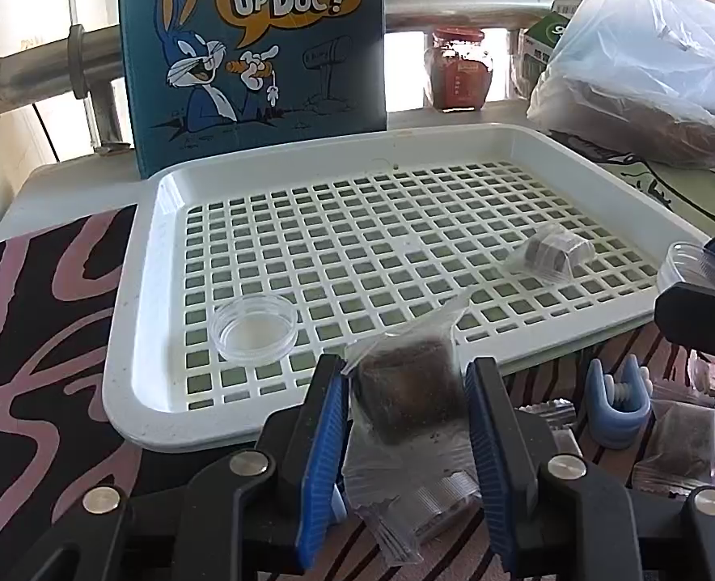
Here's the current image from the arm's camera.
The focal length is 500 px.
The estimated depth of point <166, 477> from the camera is 18.0 cm.
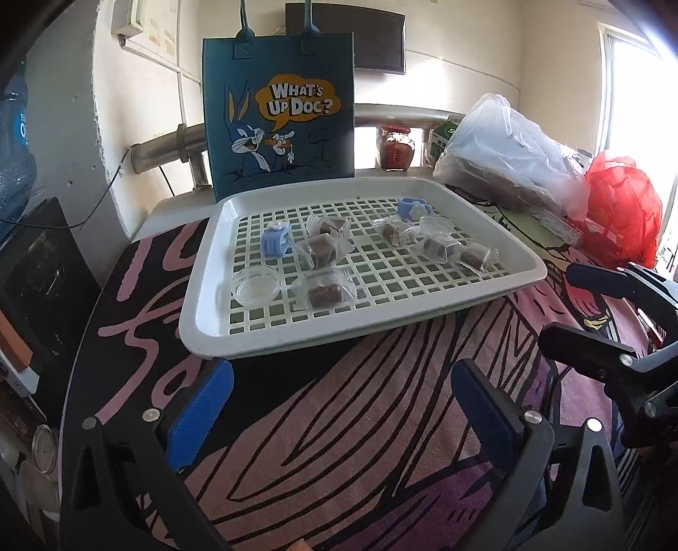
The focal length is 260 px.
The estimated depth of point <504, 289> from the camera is 17.0 cm.
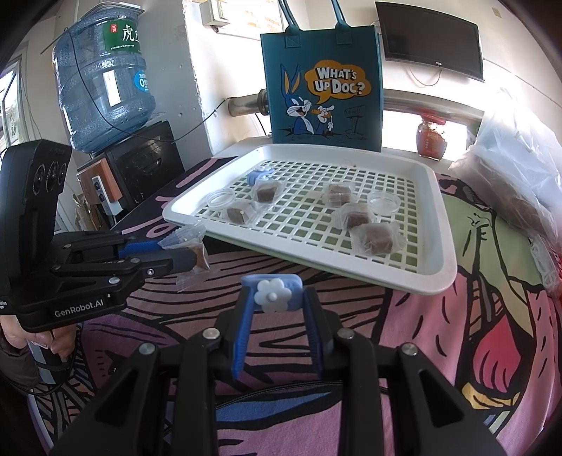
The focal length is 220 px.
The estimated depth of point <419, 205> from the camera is 22.6 cm.
